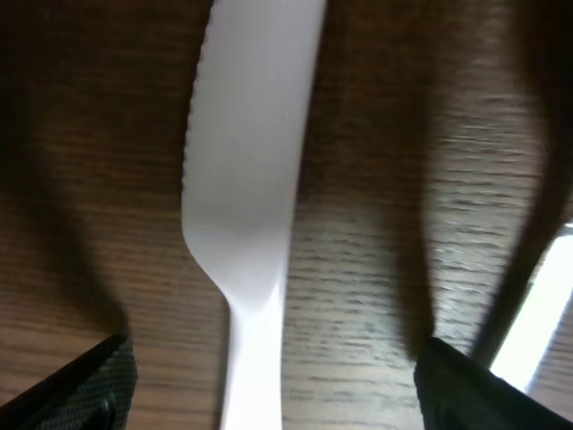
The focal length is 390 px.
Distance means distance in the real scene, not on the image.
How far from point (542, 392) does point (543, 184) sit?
2.50 inches

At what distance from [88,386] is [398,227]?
6.9cm

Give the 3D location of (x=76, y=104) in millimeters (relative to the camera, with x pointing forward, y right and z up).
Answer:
(72, -40, 21)

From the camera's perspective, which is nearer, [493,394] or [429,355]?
[493,394]

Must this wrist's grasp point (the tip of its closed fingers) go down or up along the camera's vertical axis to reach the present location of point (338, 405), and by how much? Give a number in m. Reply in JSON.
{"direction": "down", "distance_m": 0.020}

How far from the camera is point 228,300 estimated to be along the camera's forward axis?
9.4 centimetres

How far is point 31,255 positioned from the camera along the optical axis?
0.293 ft

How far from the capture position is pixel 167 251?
88 mm

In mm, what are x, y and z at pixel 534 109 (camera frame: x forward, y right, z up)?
(71, 45, 19)

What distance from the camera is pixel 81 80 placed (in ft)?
0.23

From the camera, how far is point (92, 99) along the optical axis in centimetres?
7.2

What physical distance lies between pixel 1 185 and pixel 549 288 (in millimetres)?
124

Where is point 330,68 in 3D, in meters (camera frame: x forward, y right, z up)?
(0.069, 0.008, 0.026)

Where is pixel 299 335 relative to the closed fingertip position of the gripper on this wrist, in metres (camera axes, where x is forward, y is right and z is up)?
(0.004, 0.007, 0.004)

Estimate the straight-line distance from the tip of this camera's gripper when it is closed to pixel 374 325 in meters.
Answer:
0.03

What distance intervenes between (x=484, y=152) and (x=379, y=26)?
0.103ft

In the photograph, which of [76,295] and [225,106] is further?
[76,295]

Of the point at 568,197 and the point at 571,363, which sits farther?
the point at 571,363

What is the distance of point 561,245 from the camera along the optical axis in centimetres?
8.5

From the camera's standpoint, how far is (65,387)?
66 mm

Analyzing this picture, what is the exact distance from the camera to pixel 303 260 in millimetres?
88

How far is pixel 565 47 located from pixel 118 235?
93 millimetres

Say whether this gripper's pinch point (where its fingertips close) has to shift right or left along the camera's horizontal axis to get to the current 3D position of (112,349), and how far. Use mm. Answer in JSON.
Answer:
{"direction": "left", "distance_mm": 34}

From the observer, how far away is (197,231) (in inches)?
3.34

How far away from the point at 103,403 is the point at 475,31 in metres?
0.10
